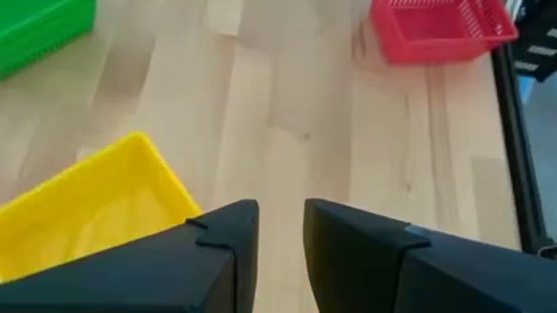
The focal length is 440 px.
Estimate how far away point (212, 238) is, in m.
0.070
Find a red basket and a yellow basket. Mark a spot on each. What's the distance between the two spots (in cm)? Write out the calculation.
Red basket: at (443, 21), depth: about 59.8 cm
Yellow basket: at (118, 197), depth: about 42.5 cm
Difference across the image: about 45.0 cm
Depth difference = 59.8 - 42.5 = 17.3 cm
Total distance = sqrt(difference across the image^2 + depth difference^2) = sqrt(45.0^2 + 17.3^2) = 48.2 cm
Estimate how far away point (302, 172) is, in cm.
47.3
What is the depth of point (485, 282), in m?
0.049
